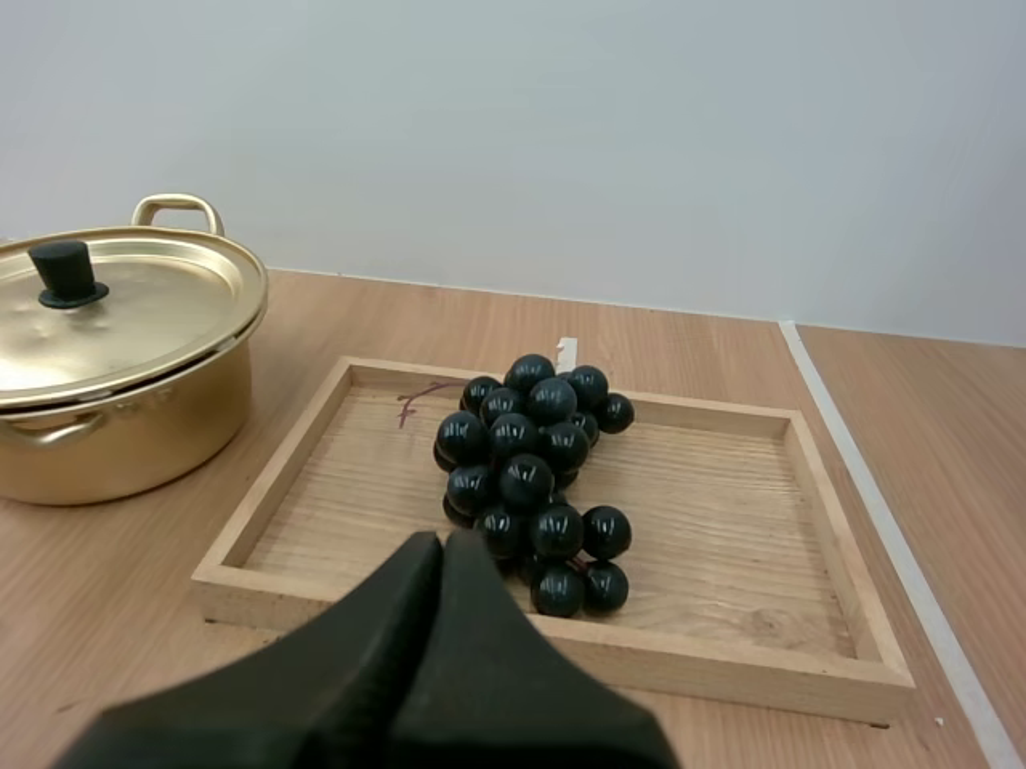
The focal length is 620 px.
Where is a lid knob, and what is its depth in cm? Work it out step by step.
Location: (61, 263)
Edges: (62, 241), (76, 306)
Span in the image = √((76 - 62)² + (306 - 241)²) = 66 px
True span ≈ 3.0 cm
Distance = focal length · true span / span in the image = 620 · 3.0 / 66 = 28.2 cm
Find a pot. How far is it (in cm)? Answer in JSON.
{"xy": [130, 321], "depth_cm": 28.1}
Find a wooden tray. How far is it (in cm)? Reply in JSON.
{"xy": [754, 607], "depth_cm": 25.3}
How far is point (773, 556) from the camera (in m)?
0.275
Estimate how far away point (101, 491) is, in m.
0.278
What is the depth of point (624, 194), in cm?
43.6
